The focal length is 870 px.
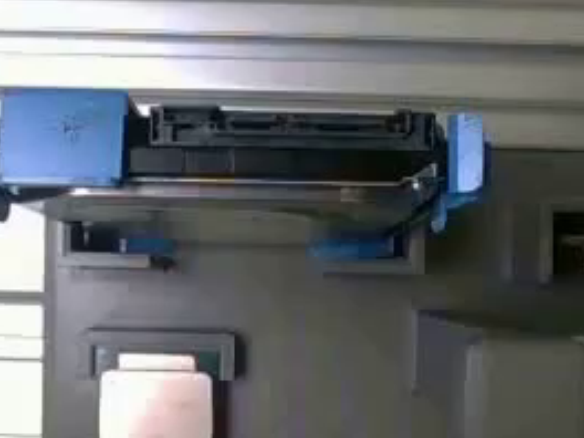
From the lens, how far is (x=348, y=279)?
333 millimetres

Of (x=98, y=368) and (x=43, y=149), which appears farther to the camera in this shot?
(x=98, y=368)

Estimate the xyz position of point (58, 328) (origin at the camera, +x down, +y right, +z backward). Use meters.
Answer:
(0.043, -0.090, -0.333)

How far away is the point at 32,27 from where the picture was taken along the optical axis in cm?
35.0

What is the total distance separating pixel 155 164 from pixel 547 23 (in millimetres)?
217

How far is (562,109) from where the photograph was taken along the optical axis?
13.69 inches

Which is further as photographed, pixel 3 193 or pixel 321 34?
pixel 321 34

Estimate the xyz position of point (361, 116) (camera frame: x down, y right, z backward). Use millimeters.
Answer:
(-21, 15, -189)

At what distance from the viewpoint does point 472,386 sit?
0.195 meters

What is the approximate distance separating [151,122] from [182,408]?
0.157 metres

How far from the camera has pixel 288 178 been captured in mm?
187

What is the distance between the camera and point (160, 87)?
34.7 cm

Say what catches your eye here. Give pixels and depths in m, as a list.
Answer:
- blue caddy [226,149]: 0.187 m
- square processor [160,423]: 0.315 m
- grey parts holder [335,377]: 0.330 m

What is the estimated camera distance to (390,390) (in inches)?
12.97

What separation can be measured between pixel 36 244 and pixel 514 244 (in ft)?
0.607

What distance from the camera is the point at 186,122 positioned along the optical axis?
18.7 centimetres

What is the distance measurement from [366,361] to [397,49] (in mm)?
122

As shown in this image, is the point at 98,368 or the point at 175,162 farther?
the point at 98,368
